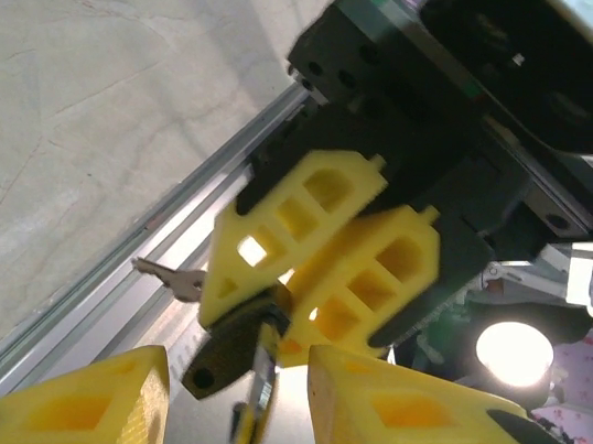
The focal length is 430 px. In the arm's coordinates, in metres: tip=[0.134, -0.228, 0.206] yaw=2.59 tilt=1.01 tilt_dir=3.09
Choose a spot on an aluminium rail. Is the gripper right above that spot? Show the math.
Aluminium rail: at (97, 280)
Going straight down, the gripper lands at: (237, 367)
Offset right in the image ≈ 0.107 m (measured in the arm's xy plane; from this camera angle, the point appears left of the landing spot)
Offset up in the image ≈ -0.022 m (measured in the arm's xy plane; from this camera angle, the point appears above the landing spot)
Image right, in the arm's axes = (cos(yaw), sin(yaw)) = (cos(2.59), sin(2.59)) = (-0.852, 0.524)
Image up, in the arm's axes = (-sin(yaw), cos(yaw)) = (-0.524, -0.852)
Move = offset right × image right + offset up × image up = 0.107 × (-0.852, 0.524) + (-0.022) × (-0.524, -0.852) = (-0.080, 0.075) m
Target = tip + move = (0.134, -0.228) + (-0.080, 0.075) = (0.054, -0.153) m
Length of the move = √((-0.080)² + 0.075²) = 0.110 m
Lined up (within 0.02 m)? 0.110 ≥ 0.02, so no
